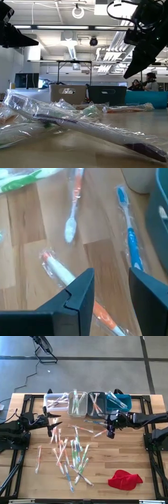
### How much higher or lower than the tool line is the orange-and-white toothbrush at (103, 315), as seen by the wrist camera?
Down 84 millimeters

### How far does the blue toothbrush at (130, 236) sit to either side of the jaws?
Right 32 millimeters

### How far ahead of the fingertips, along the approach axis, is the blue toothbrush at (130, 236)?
119 millimeters

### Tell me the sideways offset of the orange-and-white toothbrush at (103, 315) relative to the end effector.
Left 4 millimeters

